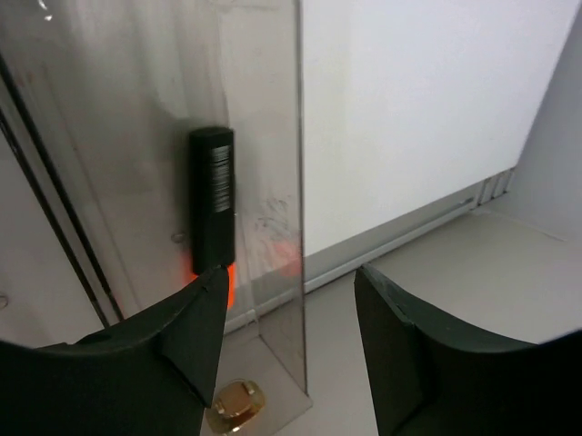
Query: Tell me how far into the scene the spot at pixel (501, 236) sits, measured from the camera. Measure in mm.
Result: 456
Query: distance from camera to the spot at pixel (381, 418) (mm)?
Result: 106
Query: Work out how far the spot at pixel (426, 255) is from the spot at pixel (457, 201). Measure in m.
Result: 0.073
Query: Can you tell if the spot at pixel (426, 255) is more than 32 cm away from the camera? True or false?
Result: True
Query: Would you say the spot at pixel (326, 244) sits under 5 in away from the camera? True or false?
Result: False
